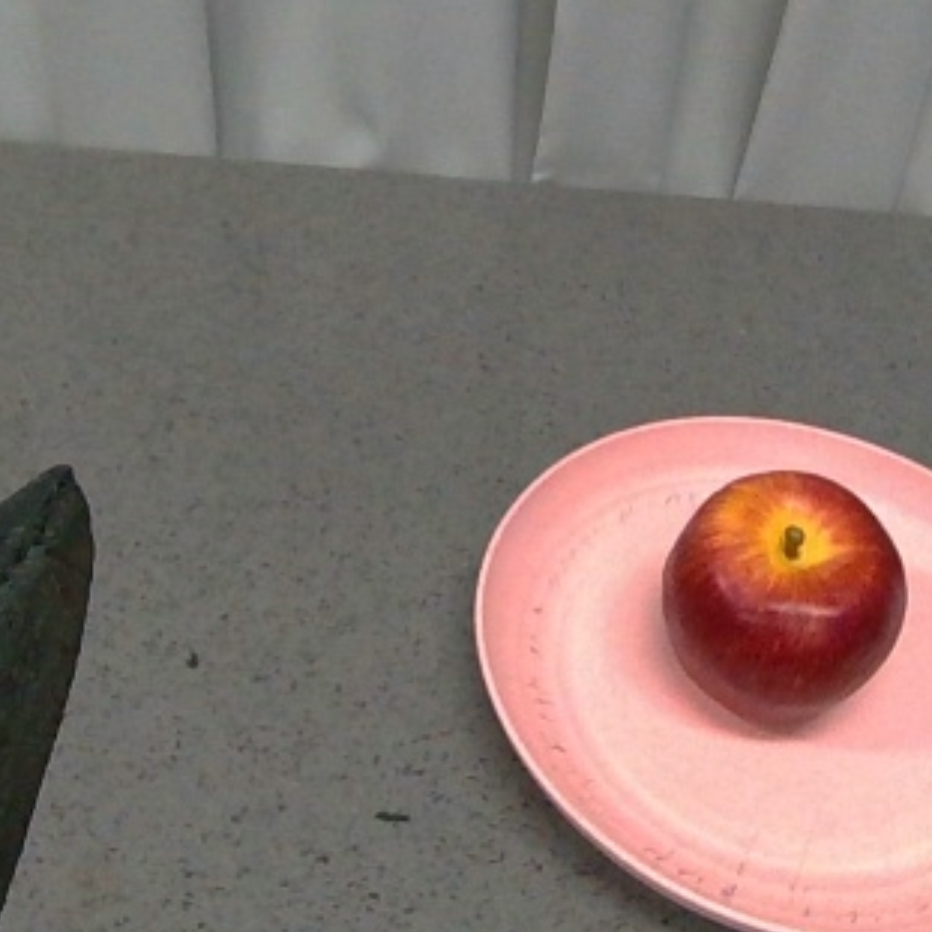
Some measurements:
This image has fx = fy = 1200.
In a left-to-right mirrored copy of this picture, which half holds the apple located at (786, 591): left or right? left
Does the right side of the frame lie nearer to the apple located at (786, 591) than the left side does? yes
